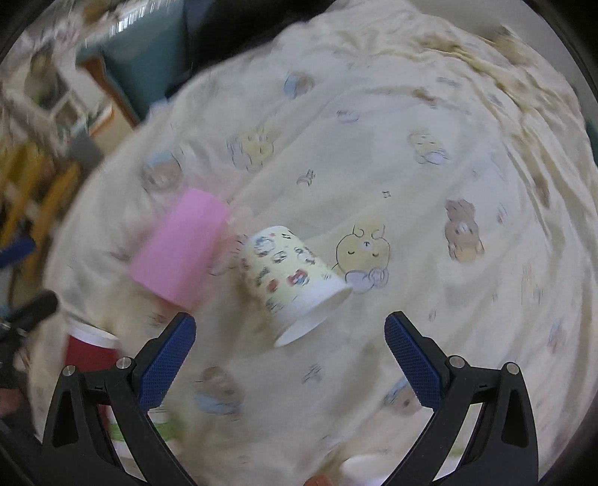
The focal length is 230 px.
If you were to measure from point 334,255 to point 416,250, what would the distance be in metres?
0.079

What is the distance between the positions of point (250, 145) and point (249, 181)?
4.3cm

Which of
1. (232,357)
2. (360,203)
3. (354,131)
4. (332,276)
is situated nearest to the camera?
(332,276)

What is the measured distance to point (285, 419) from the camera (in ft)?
0.526

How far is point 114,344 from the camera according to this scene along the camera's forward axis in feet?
0.579

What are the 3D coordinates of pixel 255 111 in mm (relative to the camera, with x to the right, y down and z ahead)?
(-39, -159, 230)

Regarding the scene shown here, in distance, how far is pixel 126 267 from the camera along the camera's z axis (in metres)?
0.204

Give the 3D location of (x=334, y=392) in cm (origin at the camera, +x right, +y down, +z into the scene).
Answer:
(3.8, 12.3, 16.6)

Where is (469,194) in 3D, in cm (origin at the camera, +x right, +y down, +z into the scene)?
(20.8, -6.3, 20.0)

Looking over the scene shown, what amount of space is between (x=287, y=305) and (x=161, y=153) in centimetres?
21.2

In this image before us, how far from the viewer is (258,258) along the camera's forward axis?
15.6 centimetres

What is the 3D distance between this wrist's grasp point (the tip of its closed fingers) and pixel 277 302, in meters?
0.012

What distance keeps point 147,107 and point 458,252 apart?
469 mm

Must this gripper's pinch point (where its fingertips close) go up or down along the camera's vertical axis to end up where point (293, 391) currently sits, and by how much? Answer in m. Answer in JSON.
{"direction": "down", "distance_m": 0.085}

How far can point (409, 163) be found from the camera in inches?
8.67

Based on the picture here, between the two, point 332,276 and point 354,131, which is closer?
point 332,276

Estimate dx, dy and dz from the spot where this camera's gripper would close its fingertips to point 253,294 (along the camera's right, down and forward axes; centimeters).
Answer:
(-2.6, -0.5, 2.7)

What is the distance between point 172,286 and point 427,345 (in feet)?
0.543

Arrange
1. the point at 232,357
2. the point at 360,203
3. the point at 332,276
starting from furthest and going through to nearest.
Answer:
the point at 360,203 > the point at 232,357 > the point at 332,276

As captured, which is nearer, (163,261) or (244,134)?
(163,261)

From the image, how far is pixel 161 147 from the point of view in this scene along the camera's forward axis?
212 mm

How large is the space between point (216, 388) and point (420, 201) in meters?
0.264

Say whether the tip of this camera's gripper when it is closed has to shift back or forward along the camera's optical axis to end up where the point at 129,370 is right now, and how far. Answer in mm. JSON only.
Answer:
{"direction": "back", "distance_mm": 70}

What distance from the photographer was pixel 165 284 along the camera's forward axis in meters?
0.153

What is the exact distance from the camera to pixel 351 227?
20.5 cm

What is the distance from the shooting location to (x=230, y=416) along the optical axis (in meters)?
0.161
